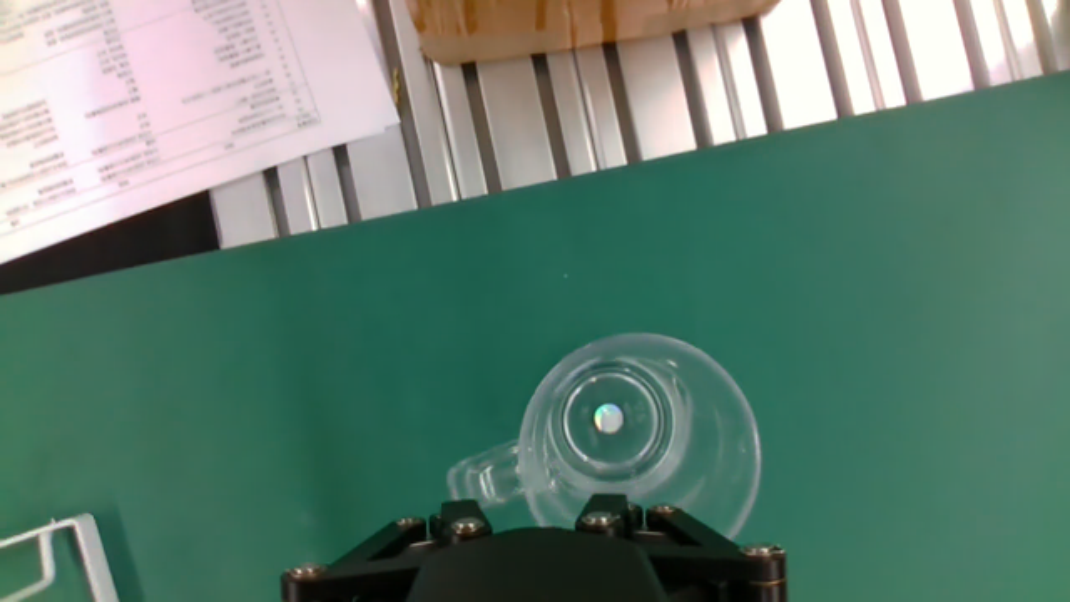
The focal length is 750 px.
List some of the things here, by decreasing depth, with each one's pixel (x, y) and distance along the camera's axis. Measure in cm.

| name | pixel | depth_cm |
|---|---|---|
| white printed paper | [111, 111] | 41.7 |
| white plastic frame | [97, 572] | 40.1 |

